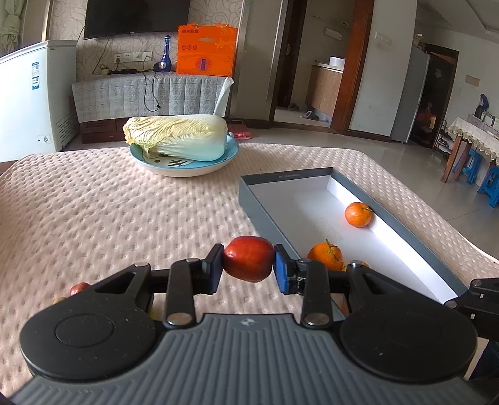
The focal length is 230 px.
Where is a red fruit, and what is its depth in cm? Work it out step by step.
Pixel: (248, 256)
Endpoints: (224, 251), (272, 264)
Span in pixels = √((272 - 224)² + (264 - 251)²) = 50 px
Physical span ≈ 3.0 cm
Depth = focal length × physical span / span in pixels = 230 × 3.0 / 50 = 13.8 cm
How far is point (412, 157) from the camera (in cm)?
252.6
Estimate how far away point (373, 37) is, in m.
1.91
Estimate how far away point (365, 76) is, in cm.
219.4
